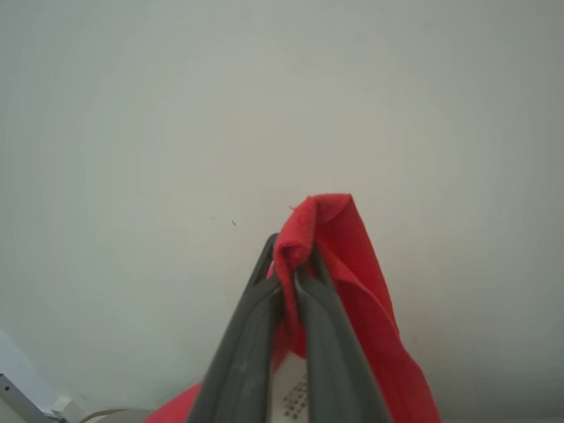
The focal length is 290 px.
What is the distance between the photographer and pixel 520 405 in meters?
0.348

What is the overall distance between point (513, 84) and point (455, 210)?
4.81 inches

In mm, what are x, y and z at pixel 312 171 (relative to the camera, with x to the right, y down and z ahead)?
(33, -42, 307)

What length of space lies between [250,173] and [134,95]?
161 millimetres

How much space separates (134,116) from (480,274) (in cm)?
42.8

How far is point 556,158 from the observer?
0.242m

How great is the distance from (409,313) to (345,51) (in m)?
0.299

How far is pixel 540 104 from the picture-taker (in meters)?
0.231

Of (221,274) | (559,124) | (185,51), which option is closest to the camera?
(559,124)

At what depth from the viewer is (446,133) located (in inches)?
10.23

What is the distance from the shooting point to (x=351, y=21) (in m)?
0.249

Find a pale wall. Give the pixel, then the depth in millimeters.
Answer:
[100,146], 370 millimeters

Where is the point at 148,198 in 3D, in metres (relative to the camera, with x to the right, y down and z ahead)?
(-0.170, -0.016, 0.377)

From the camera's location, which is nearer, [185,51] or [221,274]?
[185,51]

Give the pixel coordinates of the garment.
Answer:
[347, 258]

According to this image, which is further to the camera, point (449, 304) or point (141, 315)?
point (141, 315)

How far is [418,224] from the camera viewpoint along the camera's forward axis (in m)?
0.298

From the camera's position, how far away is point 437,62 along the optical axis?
0.242 metres

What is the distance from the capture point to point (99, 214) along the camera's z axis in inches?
16.07
